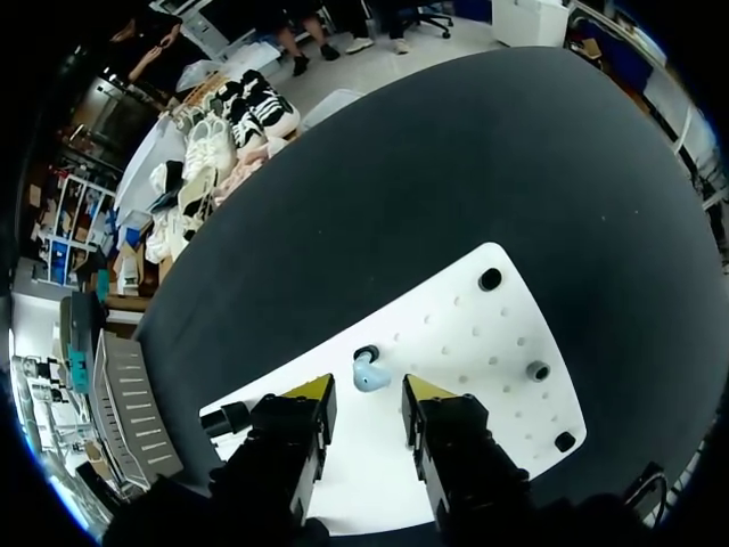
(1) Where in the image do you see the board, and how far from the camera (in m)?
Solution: 467,343, 0.12 m
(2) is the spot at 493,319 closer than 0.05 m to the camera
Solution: No
